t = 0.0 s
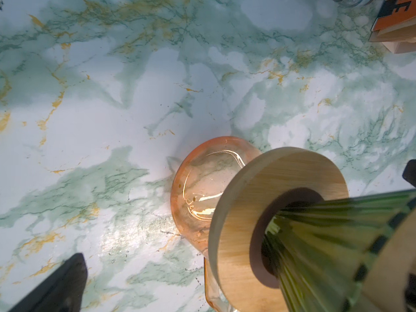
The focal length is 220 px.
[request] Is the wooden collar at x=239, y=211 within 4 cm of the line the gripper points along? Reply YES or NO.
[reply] YES
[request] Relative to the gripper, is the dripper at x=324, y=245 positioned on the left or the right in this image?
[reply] right
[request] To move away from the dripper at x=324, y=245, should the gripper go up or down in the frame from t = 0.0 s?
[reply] down
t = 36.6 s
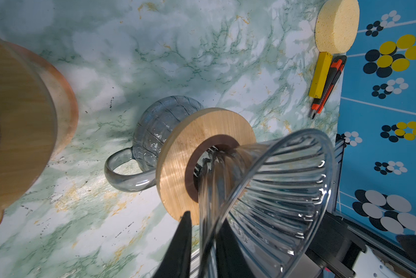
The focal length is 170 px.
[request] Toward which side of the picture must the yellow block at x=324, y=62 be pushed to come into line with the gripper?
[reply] left
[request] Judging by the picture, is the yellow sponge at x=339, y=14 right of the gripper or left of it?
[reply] right
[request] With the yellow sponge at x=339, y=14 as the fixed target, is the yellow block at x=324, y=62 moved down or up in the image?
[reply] up
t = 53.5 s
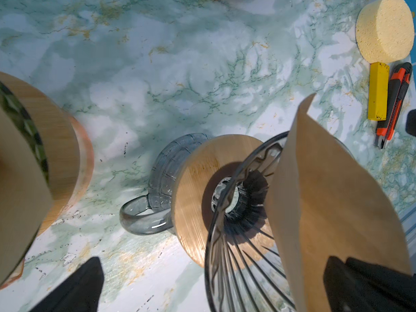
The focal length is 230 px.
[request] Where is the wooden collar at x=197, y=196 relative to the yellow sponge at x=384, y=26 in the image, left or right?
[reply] left
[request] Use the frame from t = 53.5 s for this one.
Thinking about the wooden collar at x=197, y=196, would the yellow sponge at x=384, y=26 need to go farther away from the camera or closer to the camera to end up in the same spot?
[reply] closer
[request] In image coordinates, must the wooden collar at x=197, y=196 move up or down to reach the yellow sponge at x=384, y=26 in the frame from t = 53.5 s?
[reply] up
